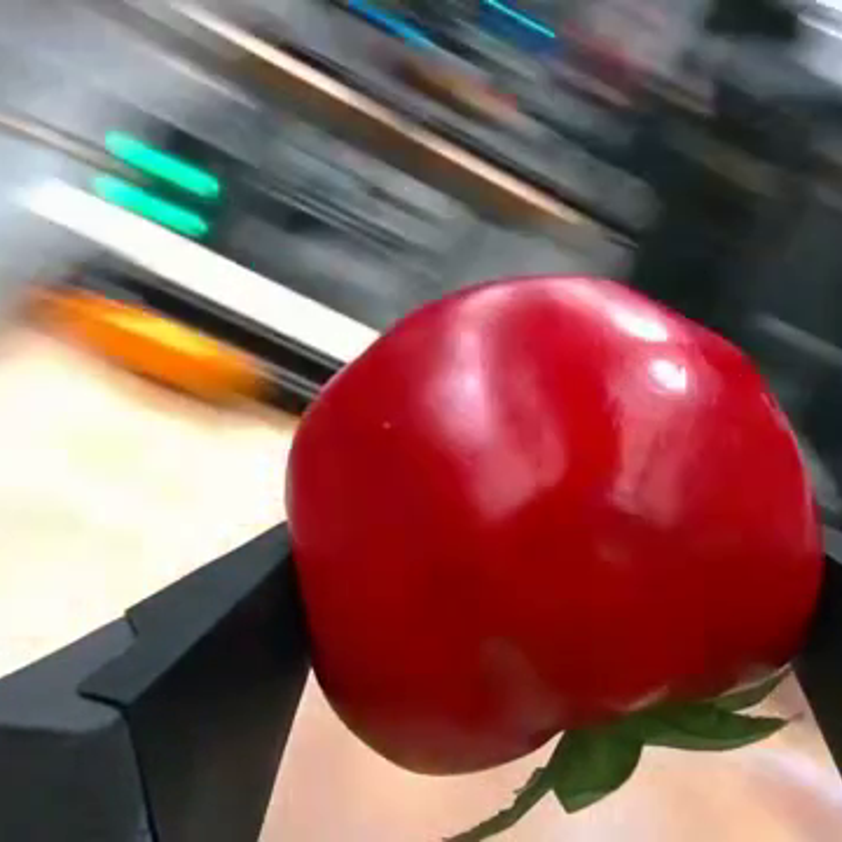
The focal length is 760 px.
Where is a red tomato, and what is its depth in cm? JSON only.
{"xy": [555, 520], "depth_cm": 7.6}
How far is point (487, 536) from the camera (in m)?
0.08
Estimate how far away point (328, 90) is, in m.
1.41
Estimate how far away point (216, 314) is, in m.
0.58
